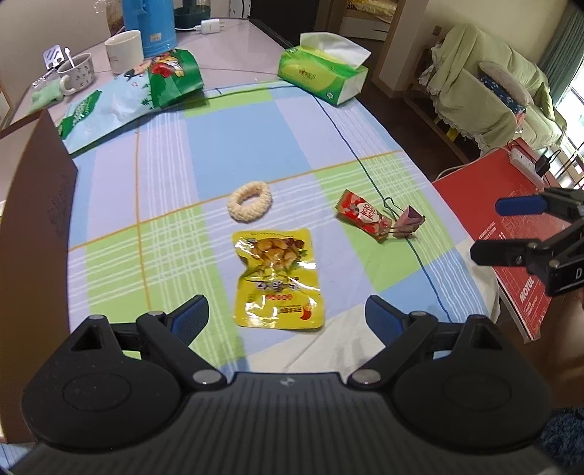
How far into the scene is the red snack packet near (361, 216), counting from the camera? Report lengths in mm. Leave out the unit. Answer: 296
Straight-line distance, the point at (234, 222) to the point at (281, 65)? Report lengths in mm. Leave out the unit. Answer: 324
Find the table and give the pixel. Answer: (234, 62)
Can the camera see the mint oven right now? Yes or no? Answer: no
